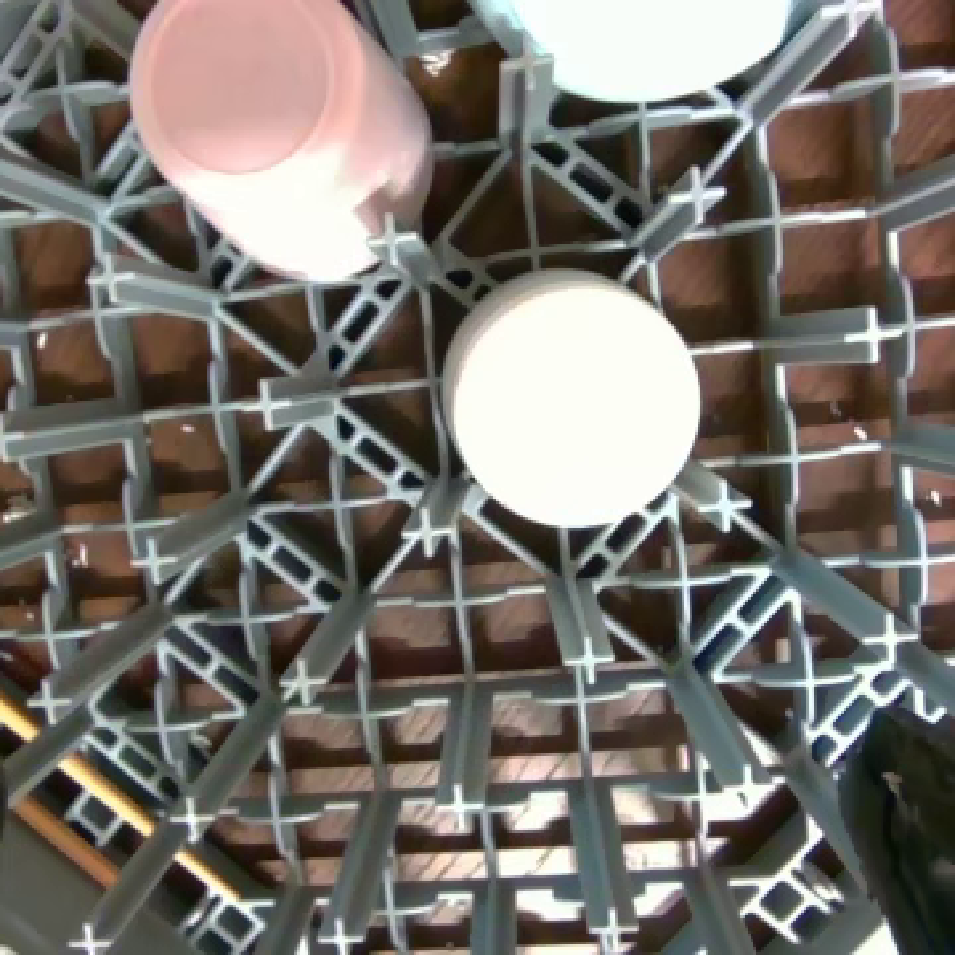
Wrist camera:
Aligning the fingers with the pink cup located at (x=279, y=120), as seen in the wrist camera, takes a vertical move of 2.5 inches up.
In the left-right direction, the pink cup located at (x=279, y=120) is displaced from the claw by 1.2 inches left.
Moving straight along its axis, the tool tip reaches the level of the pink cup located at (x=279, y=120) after 5.4 inches.
